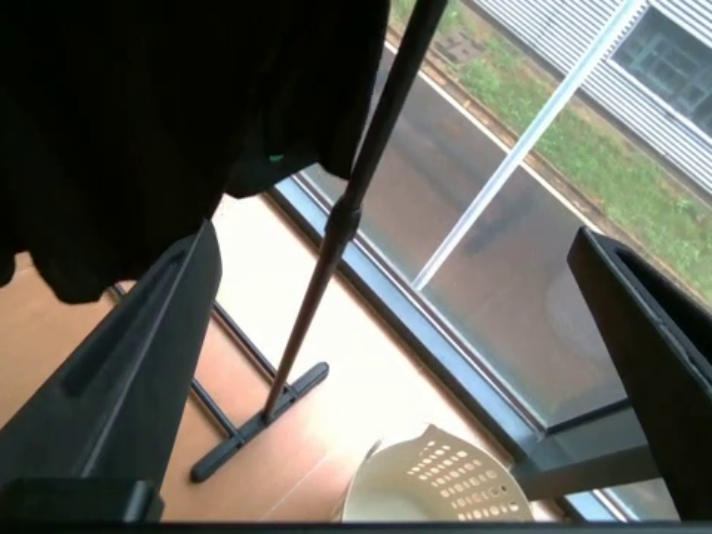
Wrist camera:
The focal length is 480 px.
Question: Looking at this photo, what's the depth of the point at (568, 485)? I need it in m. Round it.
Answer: 1.0 m.

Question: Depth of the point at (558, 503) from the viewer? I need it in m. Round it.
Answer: 1.2 m.

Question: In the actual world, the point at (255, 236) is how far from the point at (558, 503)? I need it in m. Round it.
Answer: 1.1 m.

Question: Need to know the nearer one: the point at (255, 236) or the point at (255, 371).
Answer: The point at (255, 371).

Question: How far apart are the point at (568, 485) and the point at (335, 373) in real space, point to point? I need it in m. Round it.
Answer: 0.6 m.

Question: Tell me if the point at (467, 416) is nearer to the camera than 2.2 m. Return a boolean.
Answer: True

